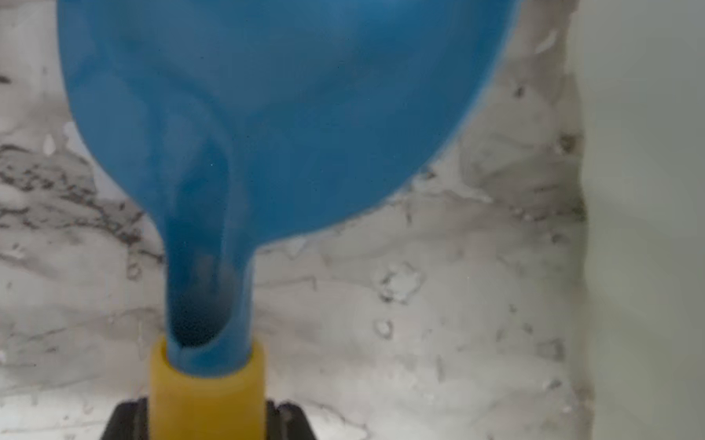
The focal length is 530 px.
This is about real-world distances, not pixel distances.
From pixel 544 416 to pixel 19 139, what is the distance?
11.6 centimetres

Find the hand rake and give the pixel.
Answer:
(264, 41)

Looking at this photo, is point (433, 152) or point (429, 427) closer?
point (433, 152)

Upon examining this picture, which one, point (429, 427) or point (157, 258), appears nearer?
point (157, 258)

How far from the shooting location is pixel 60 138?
0.088 m

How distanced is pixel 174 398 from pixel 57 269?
0.040 meters

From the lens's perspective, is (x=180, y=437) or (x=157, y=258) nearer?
(x=180, y=437)

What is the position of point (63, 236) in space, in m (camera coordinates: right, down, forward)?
(-0.056, 0.004, 0.094)

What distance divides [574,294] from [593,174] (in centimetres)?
2.3

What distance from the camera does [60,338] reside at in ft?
0.332

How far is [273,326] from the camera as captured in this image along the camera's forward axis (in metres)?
0.110

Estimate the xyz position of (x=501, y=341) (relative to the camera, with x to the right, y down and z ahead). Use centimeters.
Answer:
(2.6, 2.1, 12.1)

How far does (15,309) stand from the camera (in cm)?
9.7

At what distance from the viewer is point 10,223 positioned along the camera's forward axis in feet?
0.298

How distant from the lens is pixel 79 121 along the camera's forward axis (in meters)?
0.086

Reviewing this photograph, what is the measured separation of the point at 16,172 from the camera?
0.289 feet

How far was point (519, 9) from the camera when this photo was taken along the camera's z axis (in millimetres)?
99

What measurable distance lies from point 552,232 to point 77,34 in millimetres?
94
